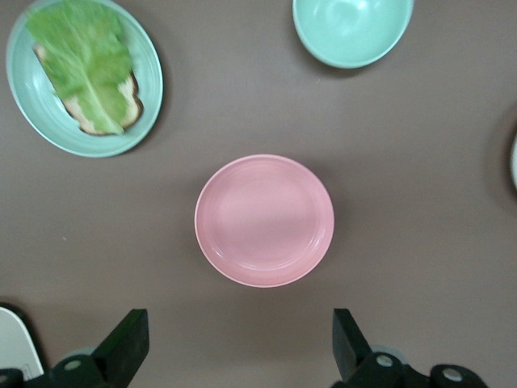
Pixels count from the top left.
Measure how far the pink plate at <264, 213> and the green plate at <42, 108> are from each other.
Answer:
33.6 cm
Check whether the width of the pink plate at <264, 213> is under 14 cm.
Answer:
no
